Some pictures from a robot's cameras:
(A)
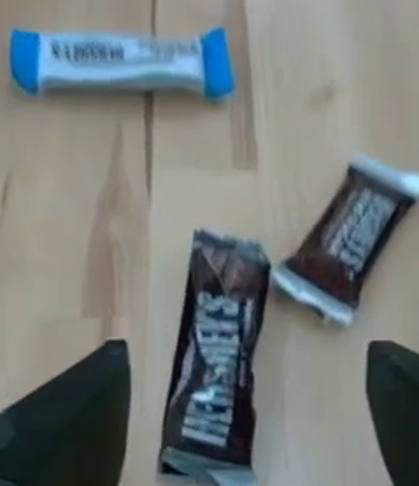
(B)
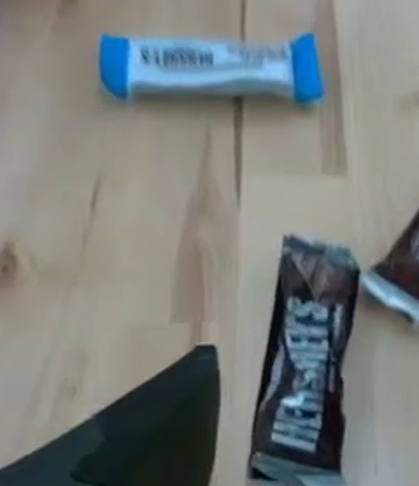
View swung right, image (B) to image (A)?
yes
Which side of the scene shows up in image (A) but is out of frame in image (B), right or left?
right
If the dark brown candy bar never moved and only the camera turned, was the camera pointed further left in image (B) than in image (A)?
yes
